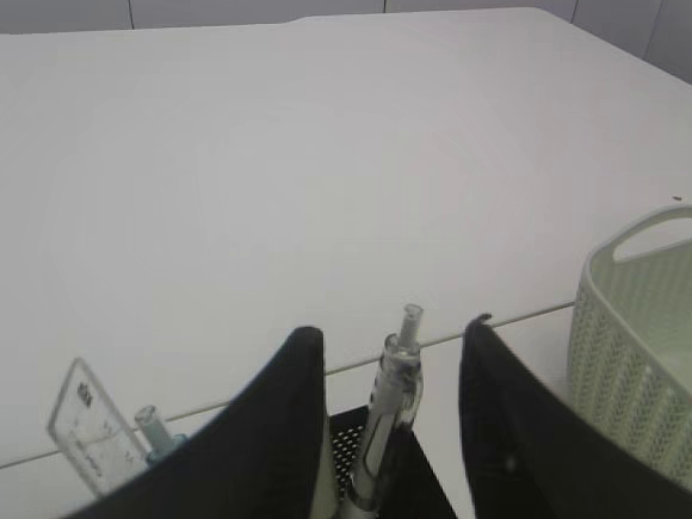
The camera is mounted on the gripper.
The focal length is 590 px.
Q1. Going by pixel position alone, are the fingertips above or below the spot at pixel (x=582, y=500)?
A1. The fingertips appear above the spot at pixel (x=582, y=500) in the 2D image.

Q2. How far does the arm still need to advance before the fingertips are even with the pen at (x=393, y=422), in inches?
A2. 1.2 in ahead.

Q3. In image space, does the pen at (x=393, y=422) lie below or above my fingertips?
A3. In the photo, the pen at (x=393, y=422) is below the fingertips.

